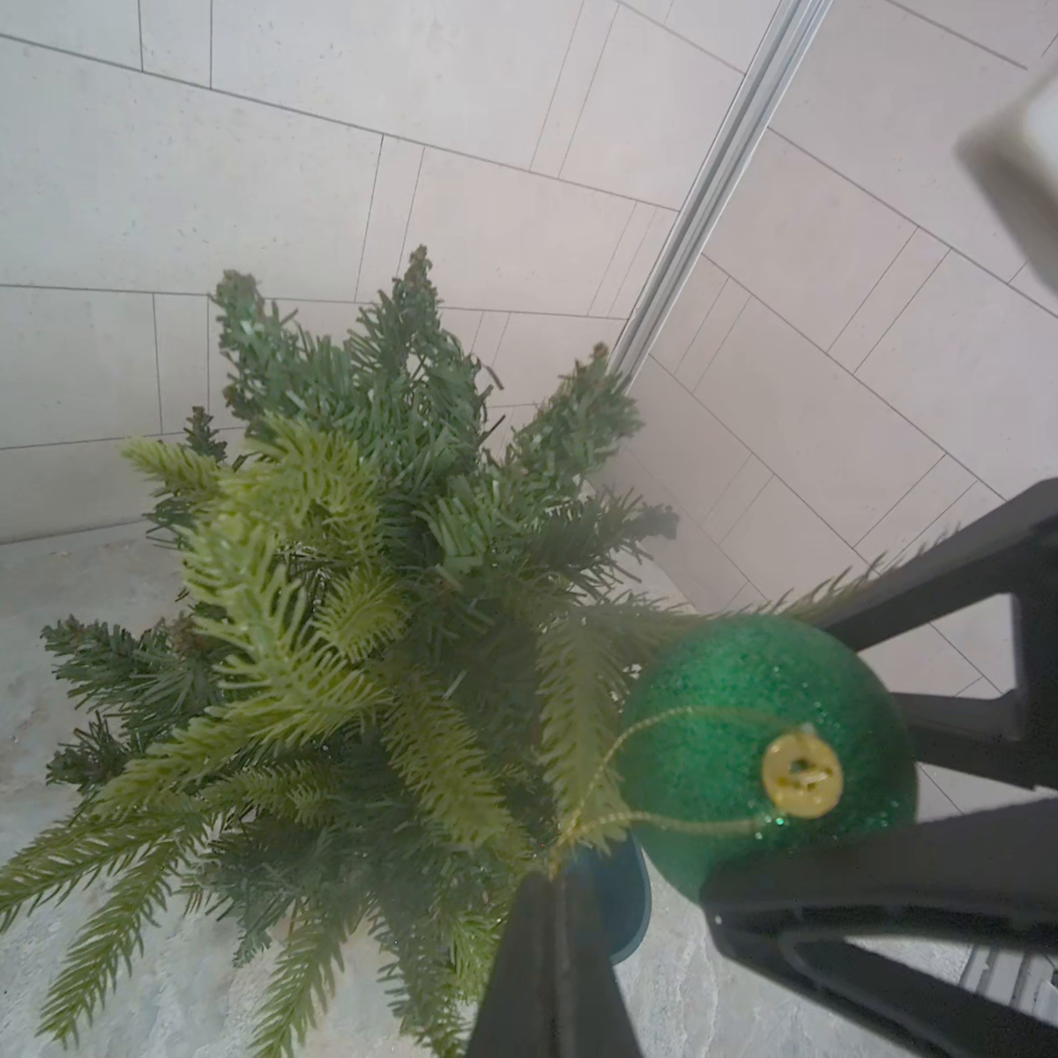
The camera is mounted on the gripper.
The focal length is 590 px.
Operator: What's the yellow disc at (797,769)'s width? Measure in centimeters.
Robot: About 1.3 centimeters.
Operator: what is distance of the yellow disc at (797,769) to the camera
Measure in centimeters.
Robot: Around 9.9 centimeters.
